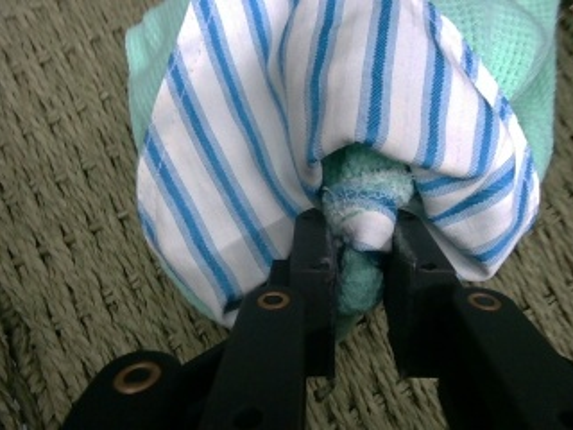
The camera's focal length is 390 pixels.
- What distance is there between the spot at pixel (312, 190) and the striped towel at (255, 135) in cm? Number only.
= 2.0
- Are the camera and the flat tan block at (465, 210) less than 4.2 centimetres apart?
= not visible
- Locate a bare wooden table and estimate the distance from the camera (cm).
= bare wooden table not visible
- Range to the spot at pixel (90, 258) in cm? Number only.
= 15.4
- How far away from the viewer does the green cloth at (362, 190) sit in cm? Number only.
= 8.9
- Next: the spot at pixel (106, 196) or the spot at pixel (380, 181), which is closer to the camera?
= spot at pixel (380, 181)
